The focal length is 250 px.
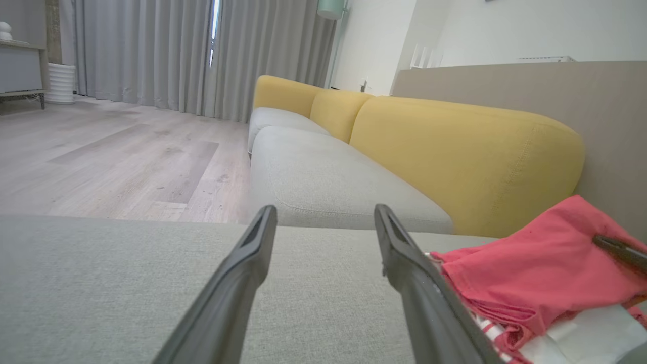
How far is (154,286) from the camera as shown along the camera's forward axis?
221 mm

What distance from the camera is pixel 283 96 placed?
2.600 metres

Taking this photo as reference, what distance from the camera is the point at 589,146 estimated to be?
713 millimetres

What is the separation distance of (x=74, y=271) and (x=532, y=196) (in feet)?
3.044

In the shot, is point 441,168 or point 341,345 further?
point 441,168

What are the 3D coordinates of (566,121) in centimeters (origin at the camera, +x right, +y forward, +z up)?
(80.2, 77.6, 23.7)

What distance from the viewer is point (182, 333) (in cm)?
5.5

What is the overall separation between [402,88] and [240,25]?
2.424 metres

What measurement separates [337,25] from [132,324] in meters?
3.853

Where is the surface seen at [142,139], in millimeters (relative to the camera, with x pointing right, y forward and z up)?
(-1328, 1780, 391)

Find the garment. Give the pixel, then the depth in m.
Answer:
[536,262], 0.266 m

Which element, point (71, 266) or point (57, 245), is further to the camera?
point (57, 245)

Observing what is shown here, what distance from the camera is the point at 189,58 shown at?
2982 mm

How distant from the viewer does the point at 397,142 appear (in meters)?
1.133

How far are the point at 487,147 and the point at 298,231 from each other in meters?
0.634

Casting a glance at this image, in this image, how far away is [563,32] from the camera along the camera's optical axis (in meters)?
1.013

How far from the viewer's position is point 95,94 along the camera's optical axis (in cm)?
283.3

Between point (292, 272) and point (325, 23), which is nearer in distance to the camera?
point (292, 272)
